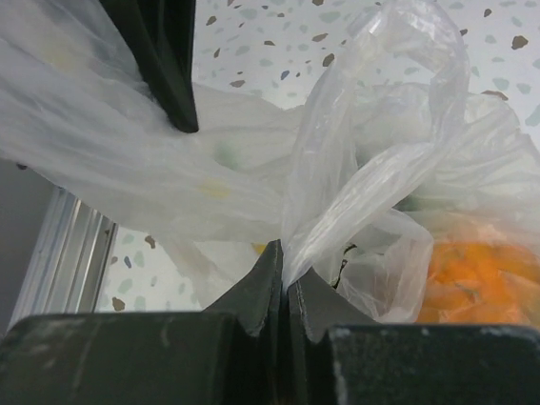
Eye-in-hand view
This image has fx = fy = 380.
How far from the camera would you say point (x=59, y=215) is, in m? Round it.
About 0.48 m from the camera.
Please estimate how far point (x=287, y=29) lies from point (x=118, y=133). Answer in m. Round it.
approx 0.42 m
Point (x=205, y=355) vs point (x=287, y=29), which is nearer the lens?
Should be point (x=205, y=355).
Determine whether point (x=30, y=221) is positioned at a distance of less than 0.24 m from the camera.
No
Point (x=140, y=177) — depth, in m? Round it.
0.15 m from the camera.
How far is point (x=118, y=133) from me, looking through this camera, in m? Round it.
0.15 m.
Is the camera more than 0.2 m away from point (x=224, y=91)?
Yes
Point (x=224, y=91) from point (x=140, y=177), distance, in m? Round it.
I'd say 0.35 m.
